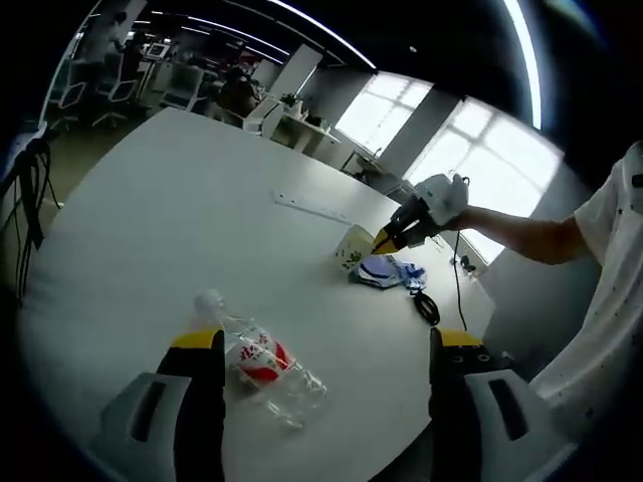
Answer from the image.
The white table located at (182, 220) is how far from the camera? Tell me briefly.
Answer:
Close to 281 millimeters.
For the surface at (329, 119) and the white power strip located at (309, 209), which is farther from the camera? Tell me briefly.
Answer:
The surface at (329, 119).
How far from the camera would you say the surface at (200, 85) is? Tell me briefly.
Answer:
It's roughly 1562 millimeters from the lens.
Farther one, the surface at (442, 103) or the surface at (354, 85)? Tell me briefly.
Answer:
Looks like the surface at (354, 85).
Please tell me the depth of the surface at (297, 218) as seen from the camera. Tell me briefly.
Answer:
Approximately 510 millimeters.
